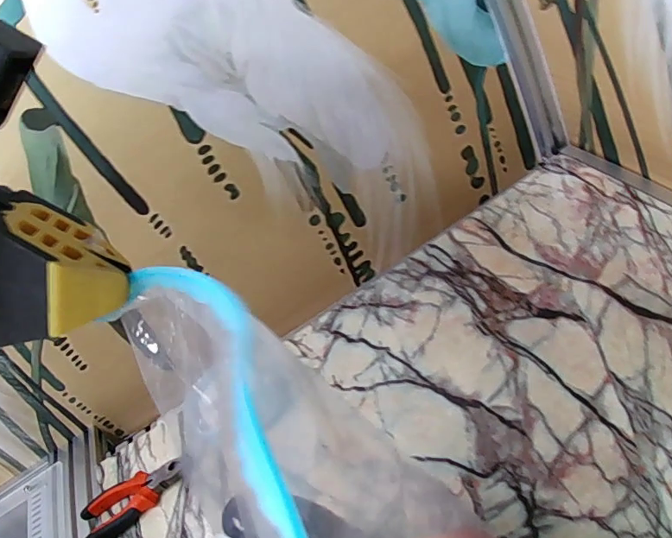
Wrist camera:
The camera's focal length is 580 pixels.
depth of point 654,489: 34 centimetres
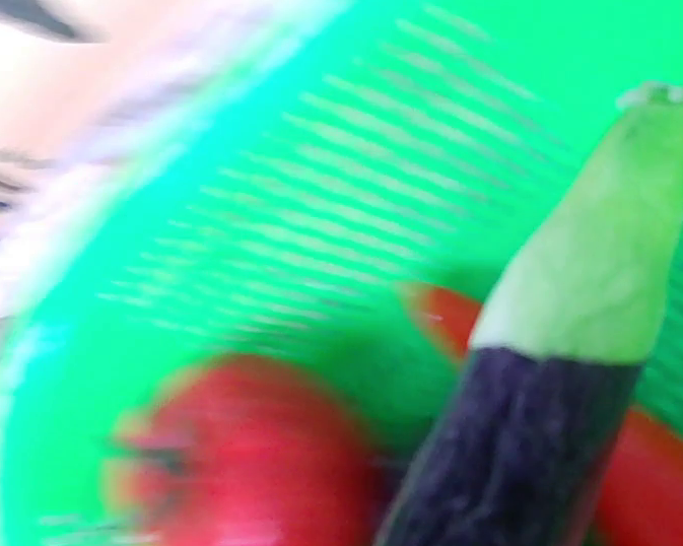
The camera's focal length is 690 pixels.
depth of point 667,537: 13 centimetres
